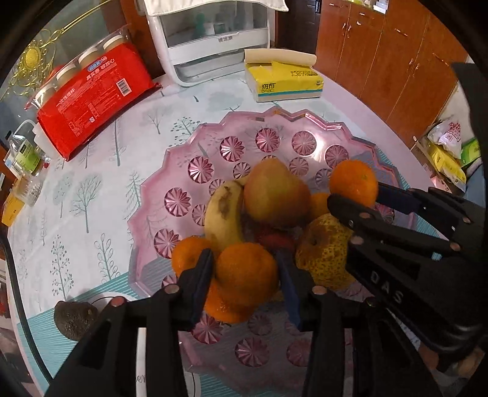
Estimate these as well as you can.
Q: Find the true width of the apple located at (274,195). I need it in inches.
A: The apple located at (274,195): about 2.5 in.
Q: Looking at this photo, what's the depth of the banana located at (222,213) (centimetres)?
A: Its depth is about 17.2 cm.
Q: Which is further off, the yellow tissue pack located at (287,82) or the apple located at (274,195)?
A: The yellow tissue pack is the farther one.
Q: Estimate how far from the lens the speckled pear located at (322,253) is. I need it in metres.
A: Depth: 0.135 m.
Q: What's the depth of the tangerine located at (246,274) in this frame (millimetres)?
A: Its depth is about 95 mm.
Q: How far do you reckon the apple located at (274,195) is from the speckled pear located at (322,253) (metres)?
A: Approximately 0.061 m.
